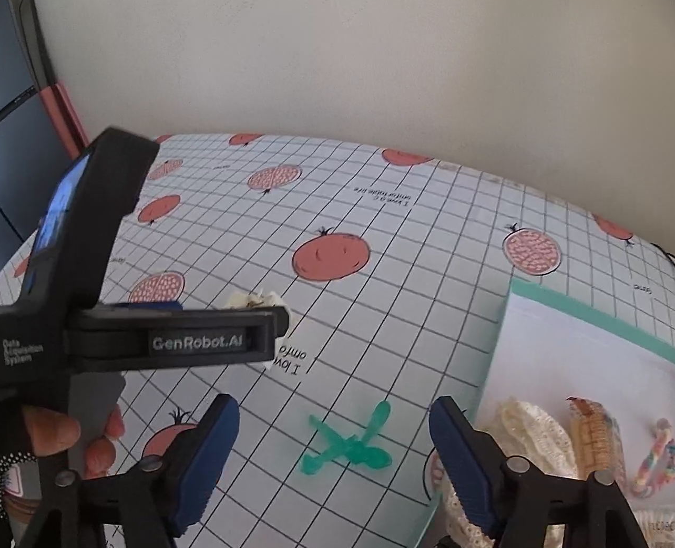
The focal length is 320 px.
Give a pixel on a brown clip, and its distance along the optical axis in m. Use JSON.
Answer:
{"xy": [594, 433], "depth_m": 0.125}

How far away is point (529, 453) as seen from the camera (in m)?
0.10

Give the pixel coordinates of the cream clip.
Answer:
[254,300]

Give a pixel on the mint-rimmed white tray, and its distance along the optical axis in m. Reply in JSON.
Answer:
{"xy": [588, 312], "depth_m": 0.192}

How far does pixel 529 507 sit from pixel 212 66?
730 mm

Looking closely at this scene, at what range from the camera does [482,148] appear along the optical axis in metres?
0.40

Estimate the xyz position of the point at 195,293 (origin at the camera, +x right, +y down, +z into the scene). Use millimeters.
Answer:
(-132, 16, 282)

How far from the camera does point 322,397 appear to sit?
203mm

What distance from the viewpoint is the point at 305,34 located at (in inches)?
15.83

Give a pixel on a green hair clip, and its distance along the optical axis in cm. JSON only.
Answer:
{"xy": [349, 444], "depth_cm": 17.9}

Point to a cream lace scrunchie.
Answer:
(530, 427)

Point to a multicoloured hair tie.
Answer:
(656, 461)

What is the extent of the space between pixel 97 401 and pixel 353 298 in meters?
0.20

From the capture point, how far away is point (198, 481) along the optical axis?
6.8 cm

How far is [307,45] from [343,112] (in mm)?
128

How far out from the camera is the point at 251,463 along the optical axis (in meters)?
0.17

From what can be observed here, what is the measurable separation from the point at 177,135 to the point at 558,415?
0.80 metres

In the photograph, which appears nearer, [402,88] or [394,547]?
[394,547]

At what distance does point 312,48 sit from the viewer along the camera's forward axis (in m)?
0.41

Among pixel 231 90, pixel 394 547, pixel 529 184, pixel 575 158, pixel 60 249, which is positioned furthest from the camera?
pixel 231 90

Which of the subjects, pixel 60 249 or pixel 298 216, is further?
pixel 298 216

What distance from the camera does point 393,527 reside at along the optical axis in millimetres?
140

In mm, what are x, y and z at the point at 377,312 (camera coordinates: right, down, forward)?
(30, 29, 245)
